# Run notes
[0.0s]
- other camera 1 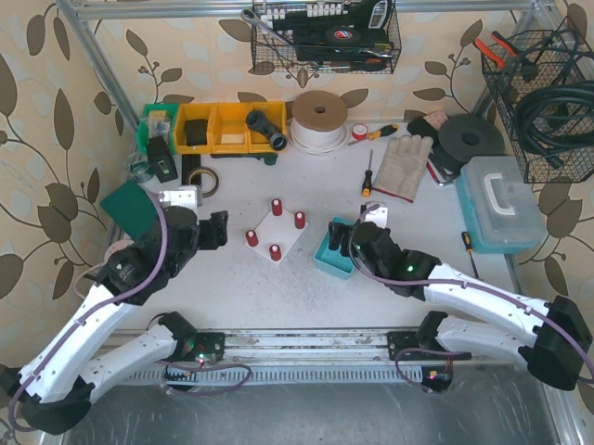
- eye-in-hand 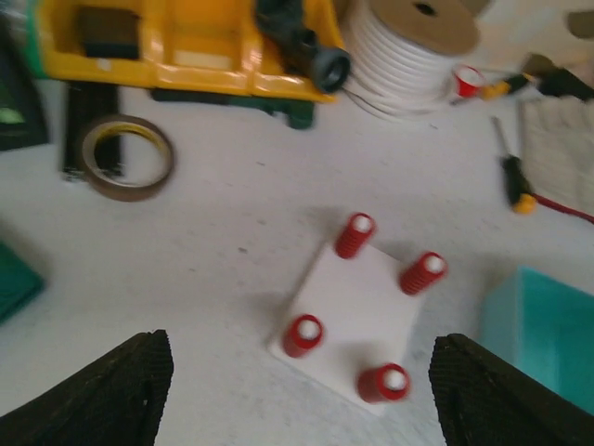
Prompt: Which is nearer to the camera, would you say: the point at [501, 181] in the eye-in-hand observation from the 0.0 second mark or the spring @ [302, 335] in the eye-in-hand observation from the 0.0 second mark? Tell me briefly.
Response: The spring @ [302, 335] in the eye-in-hand observation from the 0.0 second mark is closer.

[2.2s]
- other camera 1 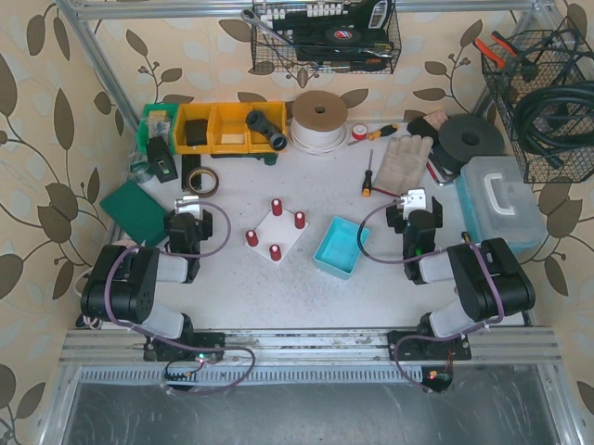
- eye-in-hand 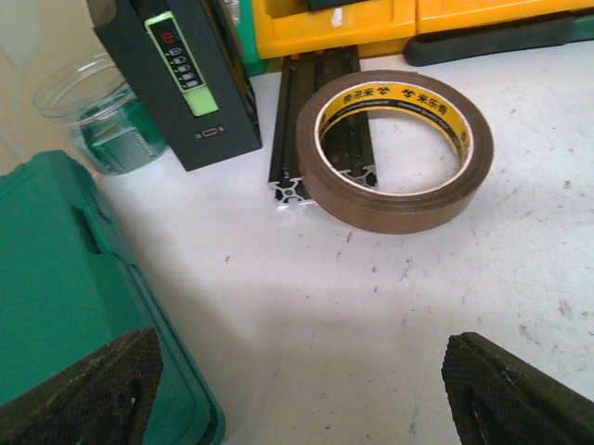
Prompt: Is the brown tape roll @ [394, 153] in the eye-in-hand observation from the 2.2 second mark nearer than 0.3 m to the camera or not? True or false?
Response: True.

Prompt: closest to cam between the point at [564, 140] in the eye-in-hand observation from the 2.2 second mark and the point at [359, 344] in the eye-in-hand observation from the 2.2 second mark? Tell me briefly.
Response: Closer: the point at [359, 344] in the eye-in-hand observation from the 2.2 second mark

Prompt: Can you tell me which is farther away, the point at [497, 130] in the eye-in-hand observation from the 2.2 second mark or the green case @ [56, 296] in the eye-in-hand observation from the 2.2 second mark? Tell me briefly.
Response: The point at [497, 130] in the eye-in-hand observation from the 2.2 second mark is farther.

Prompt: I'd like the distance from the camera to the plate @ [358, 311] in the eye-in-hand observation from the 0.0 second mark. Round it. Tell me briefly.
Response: Approximately 0.37 m.

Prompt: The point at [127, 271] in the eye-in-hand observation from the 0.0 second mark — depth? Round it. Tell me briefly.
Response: 0.36 m from the camera.

